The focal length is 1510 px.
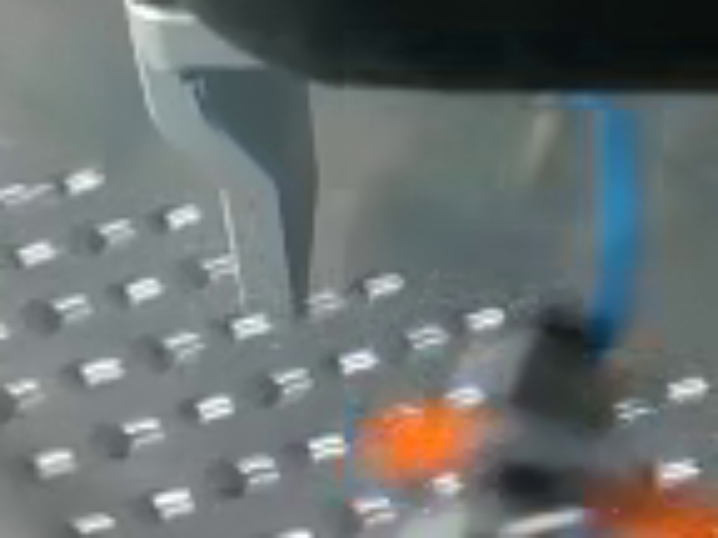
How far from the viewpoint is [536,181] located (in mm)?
315

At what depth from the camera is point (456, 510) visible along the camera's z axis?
0.844ft

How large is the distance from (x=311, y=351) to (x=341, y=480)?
0.090ft

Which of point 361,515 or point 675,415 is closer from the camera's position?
point 361,515

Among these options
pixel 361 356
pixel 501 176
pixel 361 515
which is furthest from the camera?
pixel 501 176

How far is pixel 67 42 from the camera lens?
0.315 m

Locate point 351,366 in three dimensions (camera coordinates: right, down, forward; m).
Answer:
(-0.001, 0.017, 0.272)

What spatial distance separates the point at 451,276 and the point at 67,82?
0.286 ft

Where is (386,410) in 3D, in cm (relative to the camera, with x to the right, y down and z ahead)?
(0.5, 2.5, 26.8)

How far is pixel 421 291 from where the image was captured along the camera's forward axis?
11.35 inches

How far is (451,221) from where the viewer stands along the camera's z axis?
302 mm

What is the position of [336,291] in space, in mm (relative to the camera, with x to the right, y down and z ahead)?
(-4, 4, 285)

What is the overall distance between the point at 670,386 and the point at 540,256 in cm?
3.7

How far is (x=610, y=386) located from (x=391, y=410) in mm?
43

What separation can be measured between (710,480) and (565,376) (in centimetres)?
3.2

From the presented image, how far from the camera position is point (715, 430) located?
279 millimetres

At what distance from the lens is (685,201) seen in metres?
0.319

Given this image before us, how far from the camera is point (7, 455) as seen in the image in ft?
0.819

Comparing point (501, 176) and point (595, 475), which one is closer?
point (595, 475)

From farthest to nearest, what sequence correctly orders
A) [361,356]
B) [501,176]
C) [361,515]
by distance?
[501,176], [361,356], [361,515]

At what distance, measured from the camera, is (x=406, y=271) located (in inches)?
11.45

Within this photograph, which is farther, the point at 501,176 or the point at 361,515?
the point at 501,176
